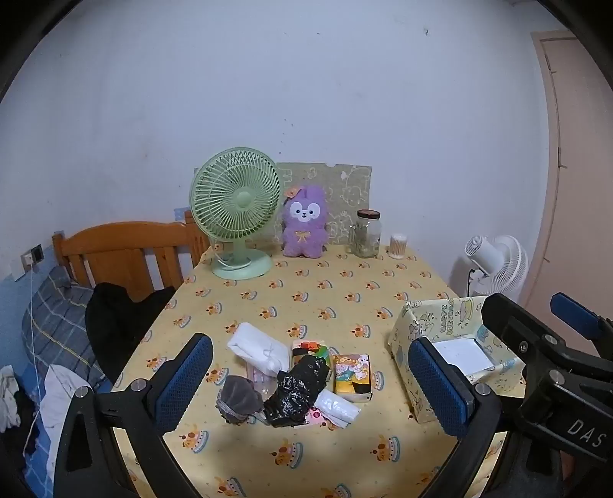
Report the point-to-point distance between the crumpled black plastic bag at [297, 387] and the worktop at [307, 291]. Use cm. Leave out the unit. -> 30.0
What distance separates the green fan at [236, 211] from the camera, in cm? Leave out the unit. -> 46.7
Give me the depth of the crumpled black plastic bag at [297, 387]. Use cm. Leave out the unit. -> 24.7
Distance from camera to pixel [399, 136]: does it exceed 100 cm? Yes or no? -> no
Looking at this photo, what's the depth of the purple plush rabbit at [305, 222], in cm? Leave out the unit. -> 67.4
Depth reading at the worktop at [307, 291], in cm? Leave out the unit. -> 53.5
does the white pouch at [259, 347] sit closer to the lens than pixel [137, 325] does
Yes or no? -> yes
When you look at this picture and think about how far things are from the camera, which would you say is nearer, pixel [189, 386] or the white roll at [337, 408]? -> pixel [189, 386]
